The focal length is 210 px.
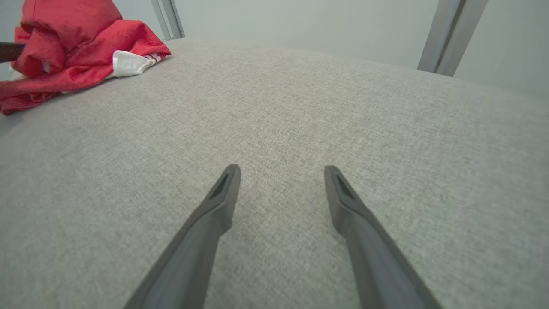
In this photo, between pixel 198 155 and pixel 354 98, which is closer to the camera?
pixel 198 155

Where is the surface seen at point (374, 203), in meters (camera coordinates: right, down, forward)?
(0.049, 0.025, 0.103)

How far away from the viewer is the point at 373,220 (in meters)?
0.073

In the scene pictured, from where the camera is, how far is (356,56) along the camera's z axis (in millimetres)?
551

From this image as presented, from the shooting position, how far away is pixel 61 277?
0.316 feet

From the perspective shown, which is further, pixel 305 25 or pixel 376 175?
pixel 305 25

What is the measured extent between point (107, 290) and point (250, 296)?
0.211 ft

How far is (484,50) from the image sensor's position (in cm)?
38.9

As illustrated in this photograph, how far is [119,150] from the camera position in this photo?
158 millimetres

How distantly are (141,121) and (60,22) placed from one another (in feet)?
0.591

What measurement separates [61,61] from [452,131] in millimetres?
400

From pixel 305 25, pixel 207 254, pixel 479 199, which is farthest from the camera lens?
pixel 305 25

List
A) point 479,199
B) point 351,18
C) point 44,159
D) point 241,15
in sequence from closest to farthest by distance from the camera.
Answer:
1. point 479,199
2. point 44,159
3. point 351,18
4. point 241,15

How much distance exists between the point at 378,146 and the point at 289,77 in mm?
126

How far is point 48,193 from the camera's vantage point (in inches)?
5.42

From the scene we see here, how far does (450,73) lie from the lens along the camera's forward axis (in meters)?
0.445

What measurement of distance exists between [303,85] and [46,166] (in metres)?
0.225

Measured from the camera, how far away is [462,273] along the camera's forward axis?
78 mm

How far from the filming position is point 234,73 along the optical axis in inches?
9.45

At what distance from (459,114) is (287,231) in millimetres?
154

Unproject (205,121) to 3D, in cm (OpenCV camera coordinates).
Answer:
(-5.6, -2.6, 17.2)

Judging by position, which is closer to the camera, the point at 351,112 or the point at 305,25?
the point at 351,112

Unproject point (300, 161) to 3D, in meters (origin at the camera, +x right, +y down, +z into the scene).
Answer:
(0.016, 0.005, 0.128)
